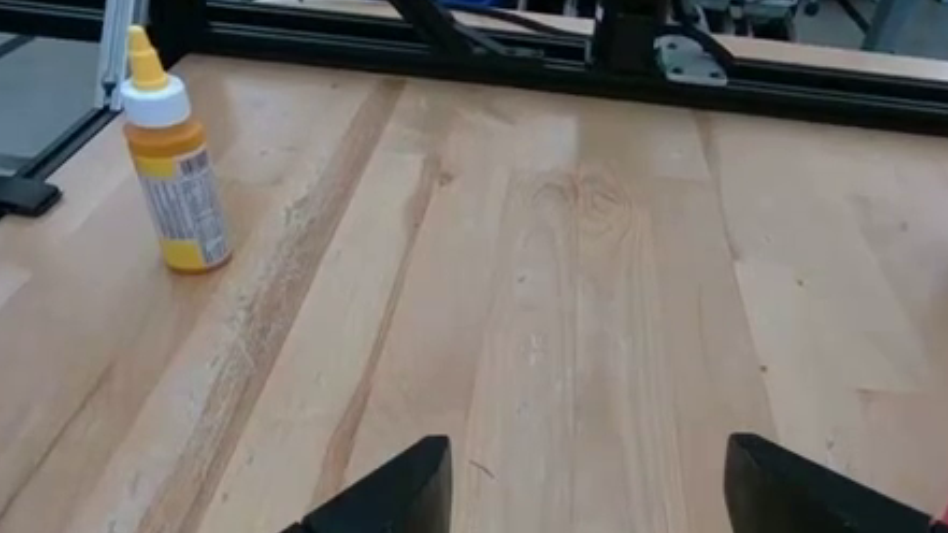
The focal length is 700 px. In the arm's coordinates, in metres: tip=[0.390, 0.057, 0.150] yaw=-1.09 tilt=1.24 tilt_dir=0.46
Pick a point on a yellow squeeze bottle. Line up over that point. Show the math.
Yellow squeeze bottle: pixel (175, 157)
Going straight down, the gripper lands: below the image
Error right in the image ~ -0.168 m
Error up in the image ~ 0.231 m
Image right, in the arm's axes = (cos(yaw), sin(yaw)) = (cos(-1.09), sin(-1.09)) = (0.462, -0.887)
Image up, in the arm's axes = (-sin(yaw), cos(yaw)) = (0.887, 0.462)
Move = error right * image right + error up * image up = -0.168 * (0.462, -0.887) + 0.231 * (0.887, 0.462) = (0.127, 0.256) m
New position = tip + move = (0.390, 0.057) + (0.127, 0.256) = (0.517, 0.313) m
Length of the move = sqrt(0.127**2 + 0.256**2) = 0.286 m
Lined up before moving (within 0.02 m)? 0.286 >= 0.02, so no
